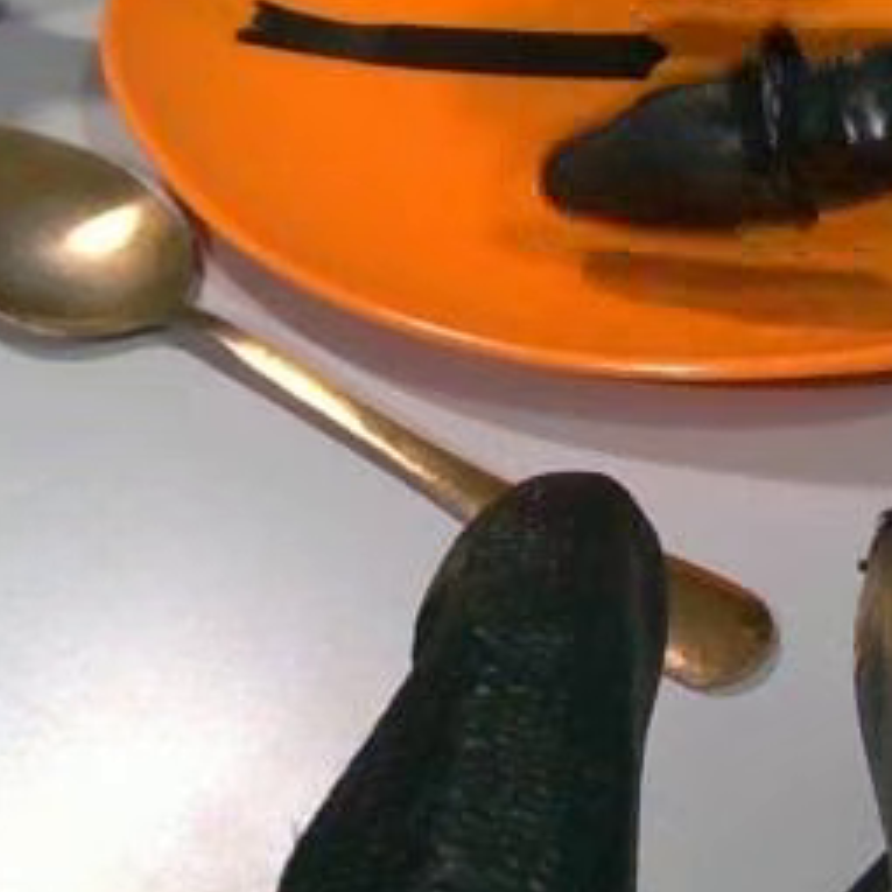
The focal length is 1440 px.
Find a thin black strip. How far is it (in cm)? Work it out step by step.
Pixel: (564, 54)
Endpoints: (247, 27), (658, 62)
Apparent size = sqrt((658 - 247)**2 + (62 - 27)**2) = 412 px
Actual size ~ 9.2 cm
Distance from the camera = focal length * actual size / apparent size = 1440 * 9.2 / 412 = 32.2 cm
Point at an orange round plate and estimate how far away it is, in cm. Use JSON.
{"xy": [369, 183], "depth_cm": 28.4}
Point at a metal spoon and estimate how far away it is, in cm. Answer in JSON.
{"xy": [50, 236], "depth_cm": 27.3}
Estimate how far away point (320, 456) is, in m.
0.24
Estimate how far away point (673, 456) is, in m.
0.24
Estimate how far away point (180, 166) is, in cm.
27.4
